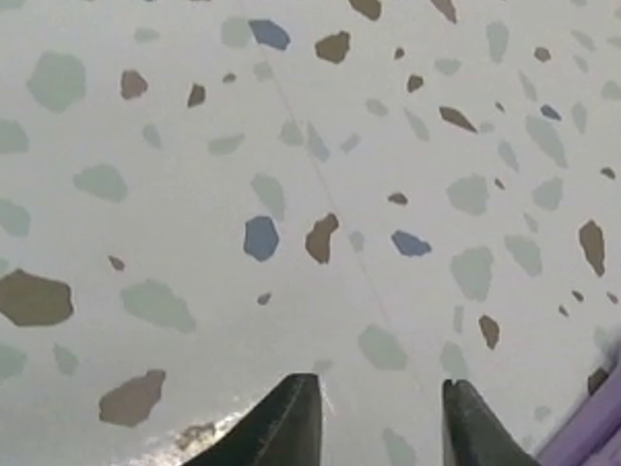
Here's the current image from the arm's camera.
Operator: Quick one: depth of the spot at (1, 370)?
Robot: Somewhere near 21.7cm.
Operator: Depth of the spot at (164, 50) from the viewer?
Robot: It's roughly 27.6cm from the lens.
Operator: Quick sanity check: the spot at (85, 394) more than 10cm out from the camera? Return a boolean.
Robot: true
Operator: Give me the depth of the spot at (568, 182).
Robot: I'd say 33.5cm.
Operator: What is the distance between the camera and the spot at (155, 205)?
Robot: Somewhere near 25.3cm.
Operator: depth of the spot at (225, 335)
Robot: 24.5cm or so.
Operator: What is the true 3D distance from the spot at (85, 394) to the spot at (225, 335)?
Robot: I'd say 4.3cm.
Operator: How far away does the spot at (128, 244) sit from the point where this was shot?
Robot: Looks like 24.4cm.
